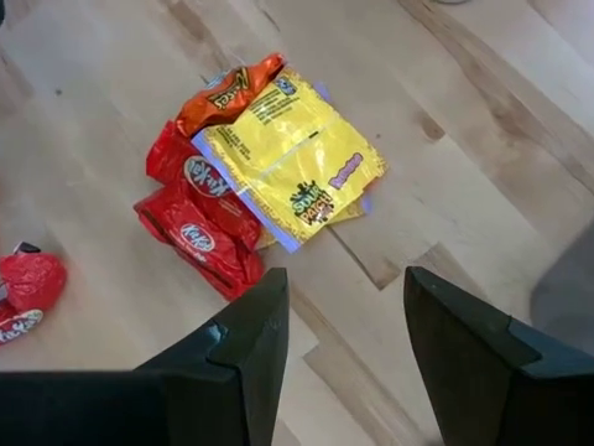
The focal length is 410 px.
The forward offset of the yellow packet at pixel x=293, y=159 from the gripper's fingertips along the tool axis is 0.117 m.
With the gripper as reference, the yellow packet at pixel x=293, y=159 sits to the left.
